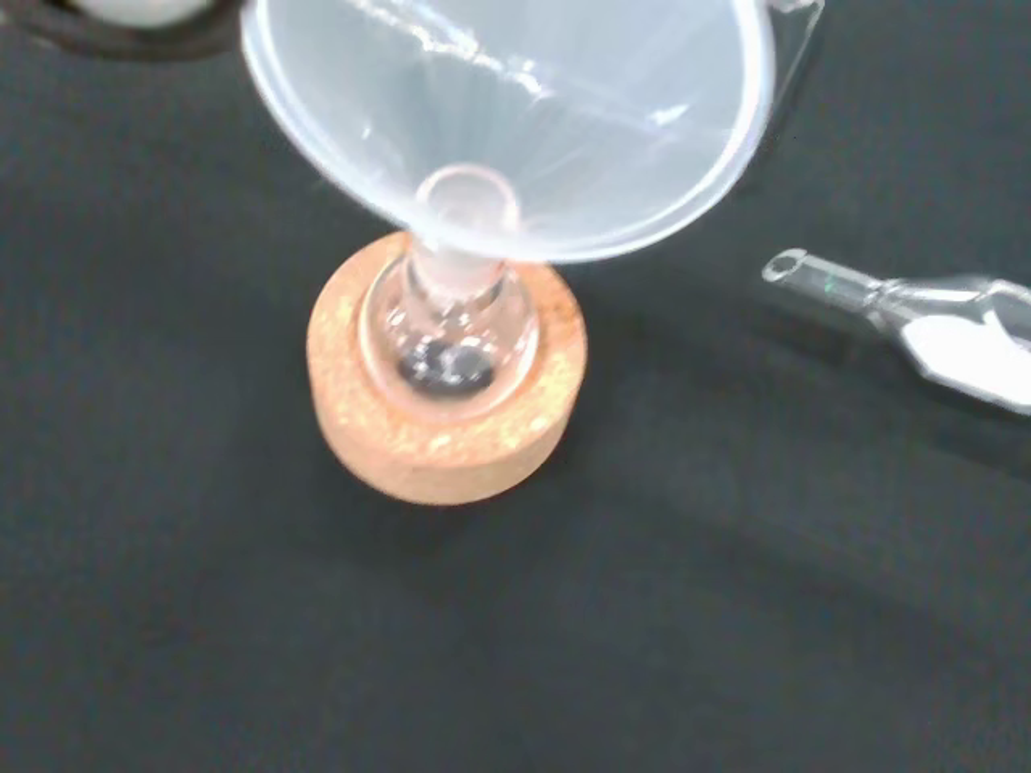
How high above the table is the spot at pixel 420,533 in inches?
around 0 in
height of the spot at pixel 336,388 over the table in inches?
around 1 in
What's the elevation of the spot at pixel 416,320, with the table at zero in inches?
around 2 in
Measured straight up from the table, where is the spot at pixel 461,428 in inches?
around 1 in
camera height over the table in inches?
around 11 in
